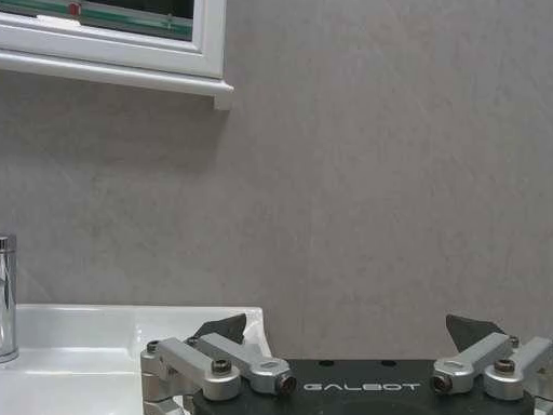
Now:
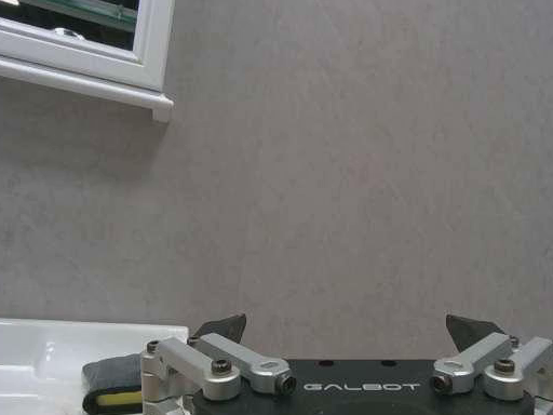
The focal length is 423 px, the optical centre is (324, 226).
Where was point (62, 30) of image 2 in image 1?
[123, 32]
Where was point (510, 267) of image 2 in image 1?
out of view
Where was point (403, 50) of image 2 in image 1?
[458, 13]
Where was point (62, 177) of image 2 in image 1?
[137, 171]
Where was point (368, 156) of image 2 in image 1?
[428, 127]
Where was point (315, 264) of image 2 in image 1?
[381, 241]
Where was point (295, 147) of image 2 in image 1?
[353, 124]
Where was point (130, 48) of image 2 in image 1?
[189, 39]
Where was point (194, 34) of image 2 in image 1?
[247, 21]
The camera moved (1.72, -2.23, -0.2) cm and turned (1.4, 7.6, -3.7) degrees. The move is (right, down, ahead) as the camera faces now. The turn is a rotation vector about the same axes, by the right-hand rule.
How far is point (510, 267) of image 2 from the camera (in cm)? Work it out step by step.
Match in image 1: out of view, so can't triangulate
Depth ~ 107.6 cm
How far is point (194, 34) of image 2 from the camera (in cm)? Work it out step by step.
Match in image 1: (247, 21)
Lens distortion: small
Without the rotation = (247, 21) rotated by (-1.4, -7.6, 3.7) degrees = (202, 21)
Disparity in y = 21 - 34 = -13 px
Pixels from centre = 21 - 226 = -205 px
Depth = (focal length * move down - pixels from centre * move ahead) / disparity = (423 * (-2.23) - (-205) * (-0.2)) / (-13) = (-943.29 - 41) / (-13) = -984.29 / (-13) = 75.7 cm
